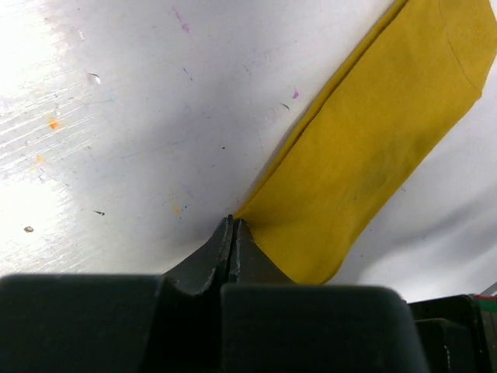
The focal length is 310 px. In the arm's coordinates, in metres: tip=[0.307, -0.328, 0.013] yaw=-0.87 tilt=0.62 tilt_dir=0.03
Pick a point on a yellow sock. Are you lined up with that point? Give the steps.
Yellow sock: at (415, 75)
Spot straight below the gripper: (232, 220)
Offset right in the picture ≈ 0.099 m
Offset up in the picture ≈ 0.067 m
Picture right, in the arm's axes = (cos(yaw), sin(yaw)) = (cos(-0.87), sin(-0.87)) = (0.645, -0.764)
Picture up, in the arm's axes = (-sin(yaw), cos(yaw)) = (0.764, 0.645)
Move = offset right * picture right + offset up * picture up = 0.099 * (0.645, -0.764) + 0.067 * (0.764, 0.645) = (0.115, -0.032) m
New position = tip + move = (0.307, -0.328) + (0.115, -0.032) = (0.422, -0.360) m
Length of the move = sqrt(0.115^2 + (-0.032)^2) = 0.119 m
Lined up (within 0.02 m)? 0.119 >= 0.02, so no
